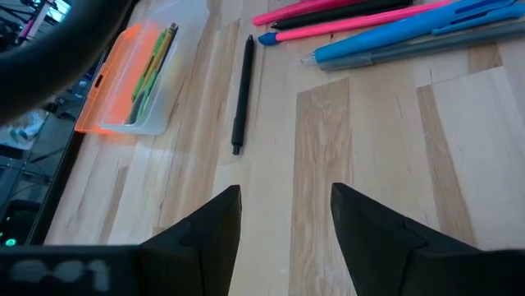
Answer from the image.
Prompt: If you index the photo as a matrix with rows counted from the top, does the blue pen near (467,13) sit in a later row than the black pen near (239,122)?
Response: No

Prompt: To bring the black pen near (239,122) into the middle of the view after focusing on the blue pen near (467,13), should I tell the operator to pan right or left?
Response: Left

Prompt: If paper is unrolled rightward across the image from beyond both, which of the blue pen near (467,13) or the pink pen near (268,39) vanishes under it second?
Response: The blue pen

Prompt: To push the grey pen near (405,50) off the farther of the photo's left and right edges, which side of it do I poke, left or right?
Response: Right

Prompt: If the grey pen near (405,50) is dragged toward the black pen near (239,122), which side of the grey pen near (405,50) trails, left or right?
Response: Right

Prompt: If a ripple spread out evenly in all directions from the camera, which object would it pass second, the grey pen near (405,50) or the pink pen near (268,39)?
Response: The pink pen

